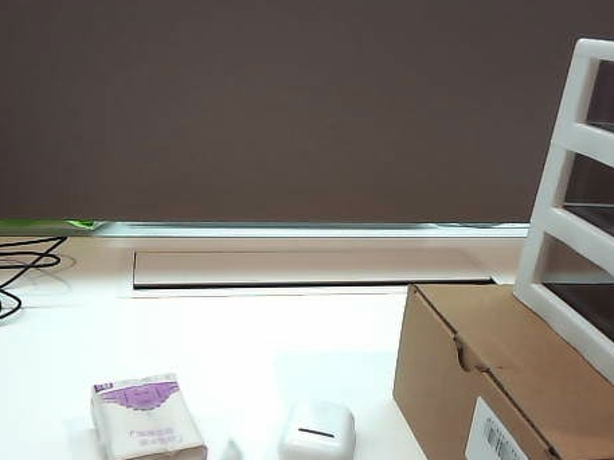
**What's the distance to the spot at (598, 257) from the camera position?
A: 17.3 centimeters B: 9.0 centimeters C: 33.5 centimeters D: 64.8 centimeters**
C

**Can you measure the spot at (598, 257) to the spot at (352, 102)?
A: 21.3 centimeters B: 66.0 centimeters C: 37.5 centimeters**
C

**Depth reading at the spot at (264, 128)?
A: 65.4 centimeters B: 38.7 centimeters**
A

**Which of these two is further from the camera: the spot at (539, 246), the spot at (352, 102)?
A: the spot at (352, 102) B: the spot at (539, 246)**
A

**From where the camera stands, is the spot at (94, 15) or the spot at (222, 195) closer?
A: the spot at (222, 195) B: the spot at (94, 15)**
B

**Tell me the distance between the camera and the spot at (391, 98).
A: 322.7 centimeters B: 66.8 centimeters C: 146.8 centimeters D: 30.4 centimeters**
B

